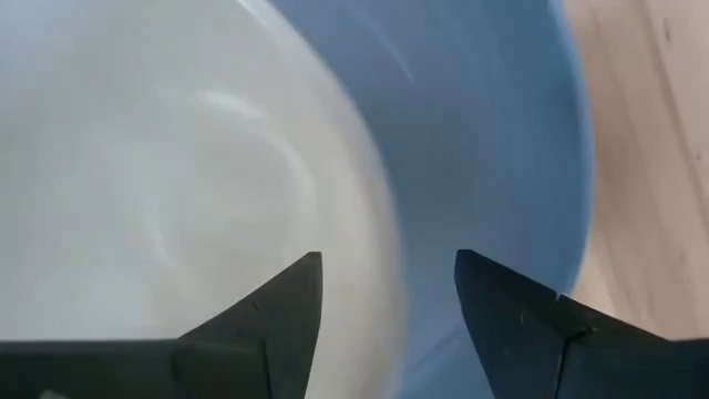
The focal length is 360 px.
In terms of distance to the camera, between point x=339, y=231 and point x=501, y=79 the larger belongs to point x=339, y=231.
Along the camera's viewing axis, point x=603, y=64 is 113 mm out.
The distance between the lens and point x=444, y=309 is 142 mm.
